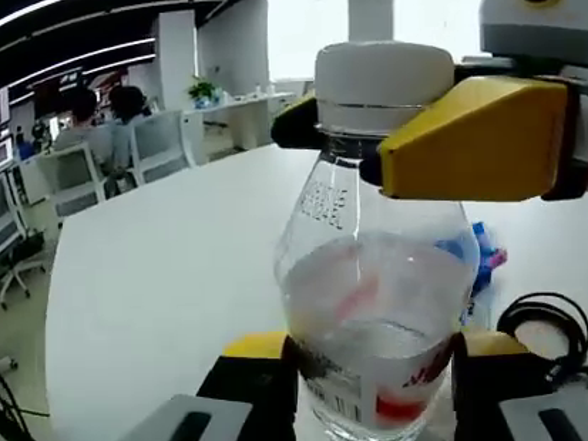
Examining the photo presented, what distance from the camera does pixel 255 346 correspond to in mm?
99

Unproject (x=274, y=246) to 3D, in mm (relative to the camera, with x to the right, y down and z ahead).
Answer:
(-32, 41, 473)

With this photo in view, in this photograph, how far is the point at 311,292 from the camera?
78mm

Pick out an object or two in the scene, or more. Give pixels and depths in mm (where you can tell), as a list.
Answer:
- coiled black cable (547, 330)
- white cap (382, 84): 55 mm
- white worktop (151, 280): 426 mm

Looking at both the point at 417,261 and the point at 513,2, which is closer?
the point at 417,261

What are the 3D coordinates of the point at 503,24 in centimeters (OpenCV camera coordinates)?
(10.2, -10.3, 10.3)

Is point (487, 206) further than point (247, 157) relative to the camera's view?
No

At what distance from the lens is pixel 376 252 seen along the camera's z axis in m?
0.069

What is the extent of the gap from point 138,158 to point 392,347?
7.475 feet

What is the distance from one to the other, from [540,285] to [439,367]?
1.091ft

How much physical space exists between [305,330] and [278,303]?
0.282 m

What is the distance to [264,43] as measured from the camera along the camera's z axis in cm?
418.4

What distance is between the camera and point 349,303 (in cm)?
7.2

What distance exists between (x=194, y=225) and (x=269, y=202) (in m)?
0.162

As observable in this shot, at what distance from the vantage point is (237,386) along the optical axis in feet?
0.254

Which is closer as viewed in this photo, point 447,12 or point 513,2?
point 513,2

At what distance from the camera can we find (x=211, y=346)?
1.006ft

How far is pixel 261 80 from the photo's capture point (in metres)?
4.545
